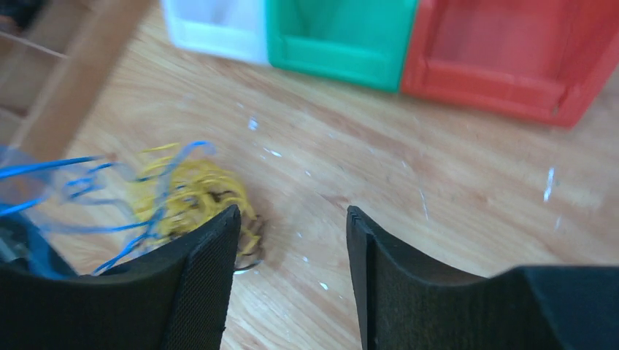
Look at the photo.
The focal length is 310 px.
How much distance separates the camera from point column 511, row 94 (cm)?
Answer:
Somewhere near 22 cm.
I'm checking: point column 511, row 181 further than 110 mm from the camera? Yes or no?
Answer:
Yes
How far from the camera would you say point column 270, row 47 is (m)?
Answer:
Point column 270, row 47 sits about 0.28 m away.
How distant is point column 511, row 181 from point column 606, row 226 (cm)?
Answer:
~6 cm
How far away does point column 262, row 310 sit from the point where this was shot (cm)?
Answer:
26 cm from the camera.
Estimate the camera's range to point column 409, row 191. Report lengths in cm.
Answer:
26 cm from the camera.
